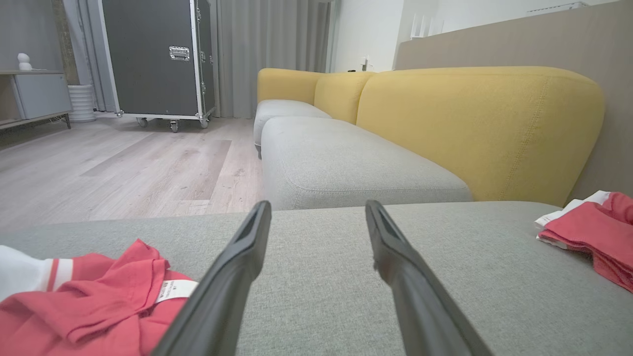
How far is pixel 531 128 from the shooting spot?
1.985ft

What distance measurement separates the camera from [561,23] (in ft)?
2.49

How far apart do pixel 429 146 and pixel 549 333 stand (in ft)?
2.71

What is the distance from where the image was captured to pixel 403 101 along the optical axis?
3.666ft

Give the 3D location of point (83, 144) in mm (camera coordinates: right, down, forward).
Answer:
(-1732, -334, 1728)

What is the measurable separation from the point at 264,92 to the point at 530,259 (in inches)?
104.96

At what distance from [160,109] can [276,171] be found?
6.672ft

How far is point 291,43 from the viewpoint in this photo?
3.15 metres

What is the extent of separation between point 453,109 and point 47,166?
2.09m

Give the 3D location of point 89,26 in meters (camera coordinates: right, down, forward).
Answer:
(-2.581, -1.843, 2.570)

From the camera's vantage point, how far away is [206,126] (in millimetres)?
2545

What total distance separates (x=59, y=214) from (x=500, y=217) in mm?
1446

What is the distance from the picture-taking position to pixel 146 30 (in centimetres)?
188.6

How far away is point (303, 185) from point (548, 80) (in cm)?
67.7

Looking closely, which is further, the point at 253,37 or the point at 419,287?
the point at 253,37

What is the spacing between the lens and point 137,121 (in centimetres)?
256.4

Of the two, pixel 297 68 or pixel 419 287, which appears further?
pixel 297 68

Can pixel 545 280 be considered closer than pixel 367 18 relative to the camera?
Yes

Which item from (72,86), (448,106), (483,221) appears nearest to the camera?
(483,221)

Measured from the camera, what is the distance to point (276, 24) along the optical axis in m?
3.03

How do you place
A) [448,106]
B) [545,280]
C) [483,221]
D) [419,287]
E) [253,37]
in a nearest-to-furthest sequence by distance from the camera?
1. [419,287]
2. [545,280]
3. [483,221]
4. [448,106]
5. [253,37]

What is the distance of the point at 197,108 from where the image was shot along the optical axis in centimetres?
222.4

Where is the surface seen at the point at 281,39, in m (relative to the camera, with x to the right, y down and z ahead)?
(-0.461, -1.940, 3.105)
